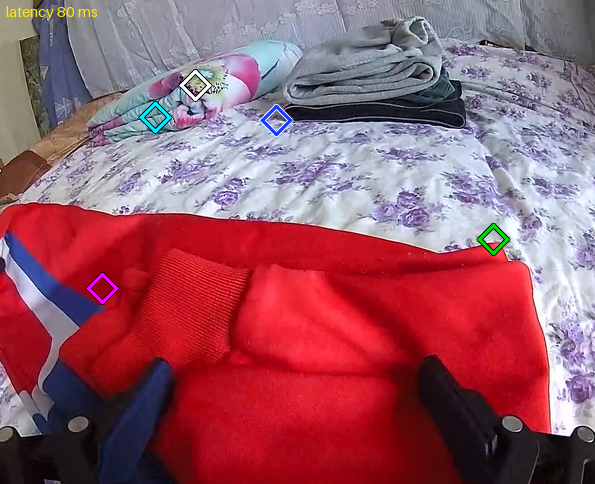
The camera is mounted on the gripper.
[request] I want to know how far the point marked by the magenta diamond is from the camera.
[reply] The point marked by the magenta diamond sits about 18.1 cm away.
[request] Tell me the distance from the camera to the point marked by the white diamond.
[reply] Roughly 46.2 cm.
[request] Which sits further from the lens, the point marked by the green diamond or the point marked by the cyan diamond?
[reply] The point marked by the cyan diamond is the more distant one.
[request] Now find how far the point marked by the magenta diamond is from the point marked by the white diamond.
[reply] They're about 41.8 cm apart.
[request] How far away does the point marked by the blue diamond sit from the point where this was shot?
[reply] The depth is 46.0 cm.
